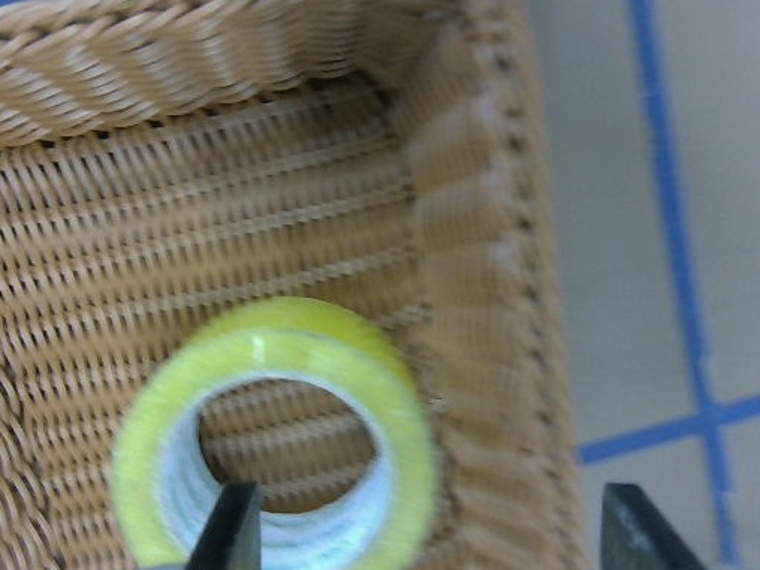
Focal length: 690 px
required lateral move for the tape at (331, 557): left
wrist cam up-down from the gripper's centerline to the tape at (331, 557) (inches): 2 down
